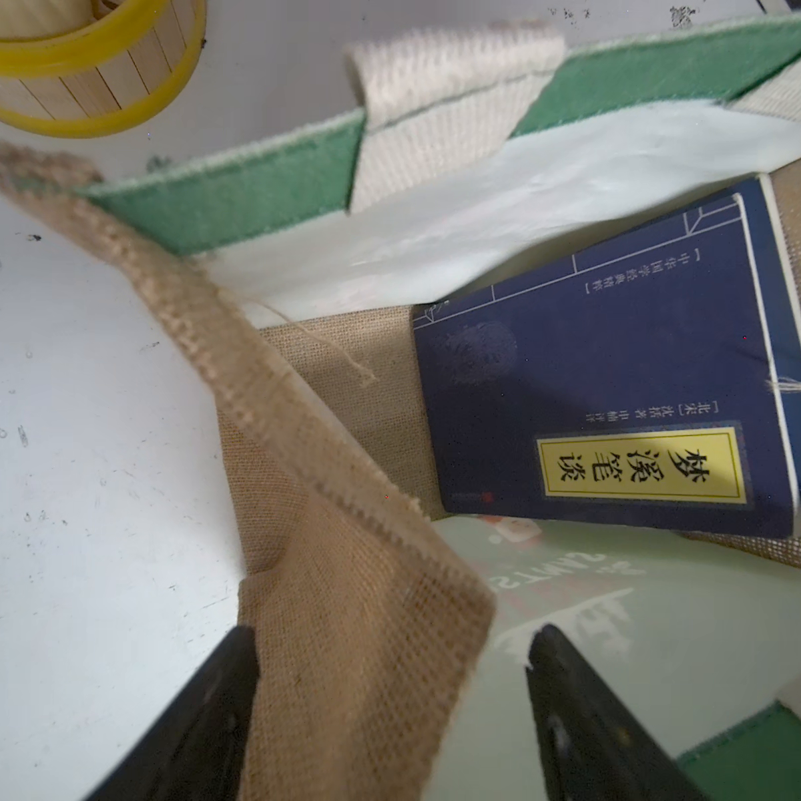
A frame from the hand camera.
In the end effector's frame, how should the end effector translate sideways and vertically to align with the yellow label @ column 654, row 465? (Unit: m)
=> Shift 0.121m to the right and 0.033m down.
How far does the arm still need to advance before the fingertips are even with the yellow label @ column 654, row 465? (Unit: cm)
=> Approx. 10.8cm.
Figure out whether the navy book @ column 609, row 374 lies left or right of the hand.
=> The answer is right.
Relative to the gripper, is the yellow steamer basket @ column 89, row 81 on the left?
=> Yes
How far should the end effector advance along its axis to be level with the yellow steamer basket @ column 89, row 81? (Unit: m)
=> Close to 0.217m.
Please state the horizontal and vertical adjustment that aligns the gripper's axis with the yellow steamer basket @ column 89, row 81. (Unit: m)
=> Go 0.158m to the left and 0.118m up.
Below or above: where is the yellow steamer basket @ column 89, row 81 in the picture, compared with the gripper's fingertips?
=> The yellow steamer basket @ column 89, row 81 appears above the gripper's fingertips in the picture.
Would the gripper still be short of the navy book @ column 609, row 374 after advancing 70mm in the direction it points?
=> Yes
